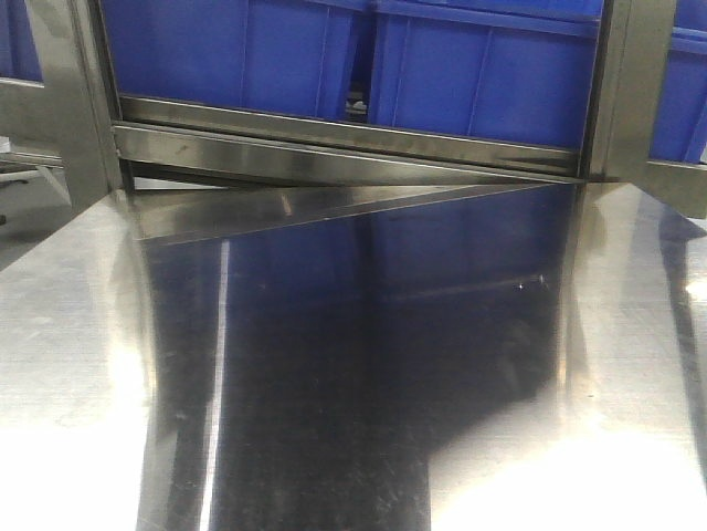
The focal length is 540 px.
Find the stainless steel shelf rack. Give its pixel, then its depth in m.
(72, 146), 0.638 m
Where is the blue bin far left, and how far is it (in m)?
(19, 53), 0.697 m
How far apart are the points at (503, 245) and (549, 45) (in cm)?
26.4
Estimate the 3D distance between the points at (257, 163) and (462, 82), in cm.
28.0
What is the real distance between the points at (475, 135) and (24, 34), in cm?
59.4
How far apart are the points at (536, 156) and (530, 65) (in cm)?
11.4
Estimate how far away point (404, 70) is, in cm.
69.0
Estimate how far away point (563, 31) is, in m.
0.660
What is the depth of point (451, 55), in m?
0.684
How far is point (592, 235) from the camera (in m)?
0.688
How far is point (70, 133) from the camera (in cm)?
62.9
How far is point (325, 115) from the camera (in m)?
0.736
